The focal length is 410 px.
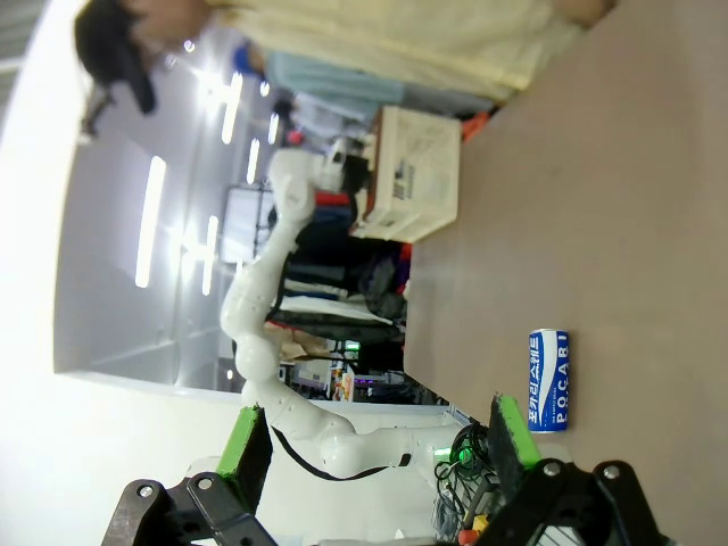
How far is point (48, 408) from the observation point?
156.8 cm

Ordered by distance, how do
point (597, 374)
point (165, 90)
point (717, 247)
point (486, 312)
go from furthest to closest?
point (165, 90) > point (486, 312) > point (597, 374) > point (717, 247)

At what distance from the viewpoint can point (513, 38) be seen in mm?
546

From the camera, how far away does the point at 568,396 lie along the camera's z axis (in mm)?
468

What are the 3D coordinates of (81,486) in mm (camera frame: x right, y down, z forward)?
(-1425, 1008, 1515)

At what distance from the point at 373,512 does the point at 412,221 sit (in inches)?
50.75

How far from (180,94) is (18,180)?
72.19 inches

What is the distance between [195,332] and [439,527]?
320.1cm

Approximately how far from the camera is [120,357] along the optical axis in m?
2.451

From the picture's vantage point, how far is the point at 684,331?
0.978 ft

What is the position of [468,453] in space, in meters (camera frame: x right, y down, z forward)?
(0.226, 0.394, 0.881)

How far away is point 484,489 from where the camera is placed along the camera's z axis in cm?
75.9

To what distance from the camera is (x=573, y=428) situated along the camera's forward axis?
0.445 meters

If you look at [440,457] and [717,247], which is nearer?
[717,247]

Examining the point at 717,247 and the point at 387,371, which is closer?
the point at 717,247

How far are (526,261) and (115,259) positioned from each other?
2711 millimetres

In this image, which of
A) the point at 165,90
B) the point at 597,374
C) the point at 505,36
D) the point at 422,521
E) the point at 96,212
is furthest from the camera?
the point at 165,90

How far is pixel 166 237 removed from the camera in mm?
3117

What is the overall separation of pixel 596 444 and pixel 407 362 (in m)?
0.791

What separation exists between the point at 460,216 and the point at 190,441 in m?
1.464

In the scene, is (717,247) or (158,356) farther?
(158,356)

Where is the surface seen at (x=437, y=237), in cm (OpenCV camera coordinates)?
(17.2, -11.4, 104.2)

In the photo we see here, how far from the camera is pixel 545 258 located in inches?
22.14
